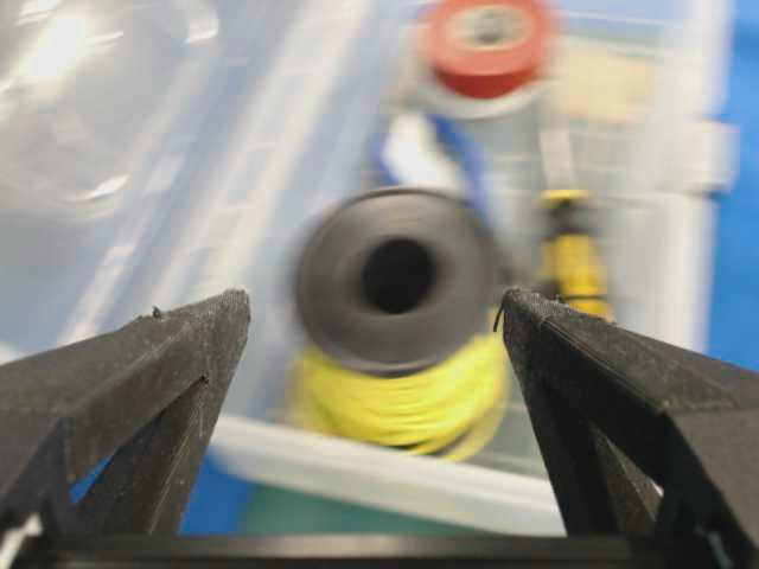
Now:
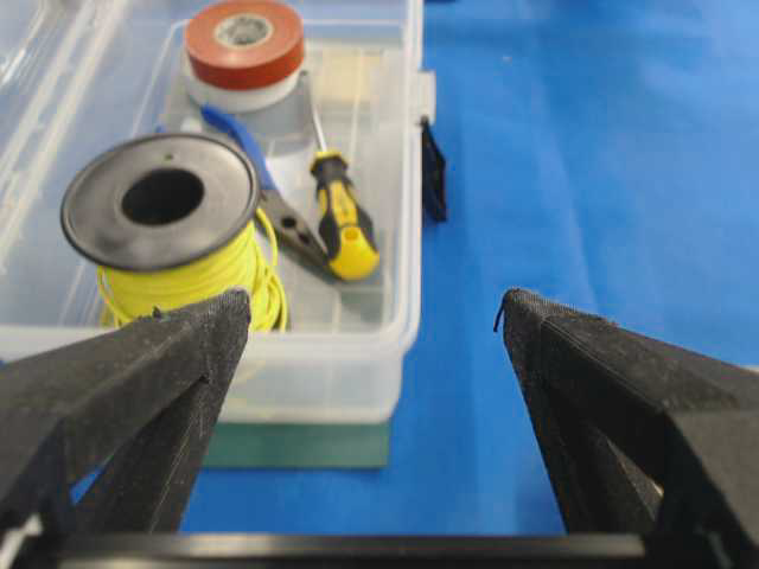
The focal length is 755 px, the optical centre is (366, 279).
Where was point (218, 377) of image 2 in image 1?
on the gripper
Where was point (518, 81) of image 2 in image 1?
out of view
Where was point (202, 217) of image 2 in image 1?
[429, 310]
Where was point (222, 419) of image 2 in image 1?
[413, 511]
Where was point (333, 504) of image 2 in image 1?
out of view
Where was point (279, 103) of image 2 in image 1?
[517, 113]
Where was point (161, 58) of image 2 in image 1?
[391, 39]
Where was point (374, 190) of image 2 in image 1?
[619, 247]
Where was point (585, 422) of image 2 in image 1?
on the gripper
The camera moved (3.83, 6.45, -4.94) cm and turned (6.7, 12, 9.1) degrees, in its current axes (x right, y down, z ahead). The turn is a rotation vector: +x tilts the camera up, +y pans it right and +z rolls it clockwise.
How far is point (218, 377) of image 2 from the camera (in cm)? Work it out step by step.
Same point in image 1: it moves with the camera, so can't triangulate
Depth by eye ≈ 14.9 cm
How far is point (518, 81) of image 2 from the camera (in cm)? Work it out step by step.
Same point in image 1: out of view, so can't triangulate
Depth by eye ≈ 49.6 cm
